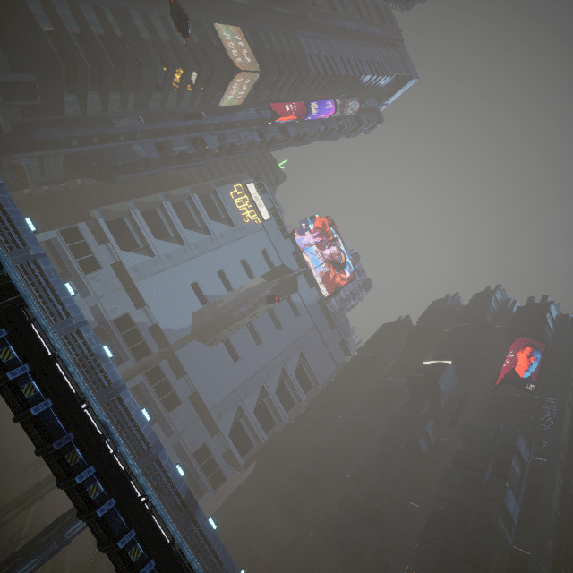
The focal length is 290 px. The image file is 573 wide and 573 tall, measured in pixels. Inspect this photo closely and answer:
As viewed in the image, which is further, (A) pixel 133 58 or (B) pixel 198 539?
(A) pixel 133 58

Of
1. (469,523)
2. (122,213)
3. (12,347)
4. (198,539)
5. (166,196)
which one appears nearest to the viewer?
(12,347)

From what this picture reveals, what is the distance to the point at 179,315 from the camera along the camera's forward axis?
169 feet

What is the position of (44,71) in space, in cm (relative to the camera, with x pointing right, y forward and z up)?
(-2800, 3312, 2490)

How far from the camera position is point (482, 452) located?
125 feet

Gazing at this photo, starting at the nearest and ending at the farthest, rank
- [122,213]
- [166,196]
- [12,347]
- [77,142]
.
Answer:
[12,347]
[77,142]
[122,213]
[166,196]

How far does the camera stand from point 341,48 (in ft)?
232

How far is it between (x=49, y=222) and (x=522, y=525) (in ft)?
282

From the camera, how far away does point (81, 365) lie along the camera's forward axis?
71.0ft

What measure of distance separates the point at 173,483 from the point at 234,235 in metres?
46.7

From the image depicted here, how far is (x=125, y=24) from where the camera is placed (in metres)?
39.1

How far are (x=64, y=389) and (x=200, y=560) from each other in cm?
2424

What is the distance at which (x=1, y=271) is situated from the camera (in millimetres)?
9477

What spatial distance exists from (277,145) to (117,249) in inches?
1812

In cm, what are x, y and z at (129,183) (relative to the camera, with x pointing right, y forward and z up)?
(-3651, 6656, 2382)

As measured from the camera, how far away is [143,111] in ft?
154

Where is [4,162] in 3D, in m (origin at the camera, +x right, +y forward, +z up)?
(-37.37, 37.91, 16.41)

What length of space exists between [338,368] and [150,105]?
223 feet

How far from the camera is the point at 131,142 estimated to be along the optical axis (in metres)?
47.8

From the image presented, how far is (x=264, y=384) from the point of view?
58.0 metres

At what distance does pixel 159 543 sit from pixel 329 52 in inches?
3427

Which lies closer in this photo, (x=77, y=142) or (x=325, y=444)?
(x=77, y=142)

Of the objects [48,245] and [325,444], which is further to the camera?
[325,444]
